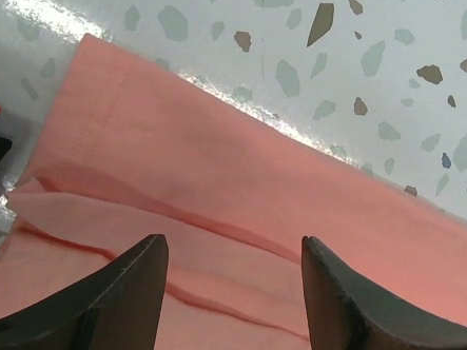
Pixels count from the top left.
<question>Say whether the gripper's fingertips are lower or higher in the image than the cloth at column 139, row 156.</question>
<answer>Lower.</answer>
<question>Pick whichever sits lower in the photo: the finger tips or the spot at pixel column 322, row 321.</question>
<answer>The spot at pixel column 322, row 321.</answer>
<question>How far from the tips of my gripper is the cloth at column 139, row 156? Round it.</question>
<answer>Roughly 3 inches.</answer>
